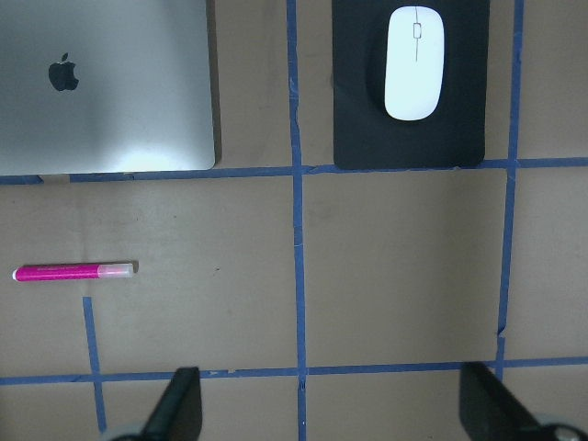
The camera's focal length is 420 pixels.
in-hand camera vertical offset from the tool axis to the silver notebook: 0.18 meters up
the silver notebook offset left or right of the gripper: 0.21 meters to the left
